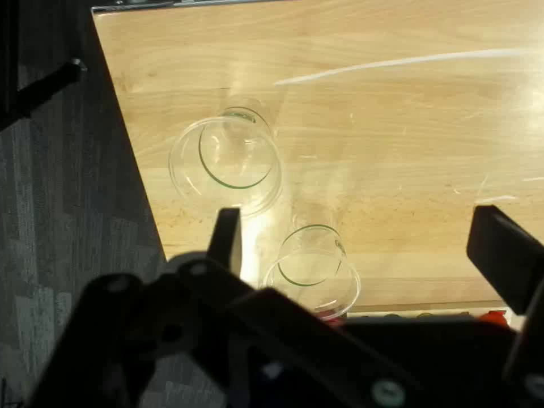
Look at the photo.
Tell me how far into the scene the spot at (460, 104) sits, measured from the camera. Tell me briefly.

Roughly 37.7 cm from the viewpoint.

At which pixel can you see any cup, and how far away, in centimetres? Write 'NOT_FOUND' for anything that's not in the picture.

(311, 272), 50.4 cm

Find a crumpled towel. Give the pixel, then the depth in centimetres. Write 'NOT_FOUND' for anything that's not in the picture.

NOT_FOUND

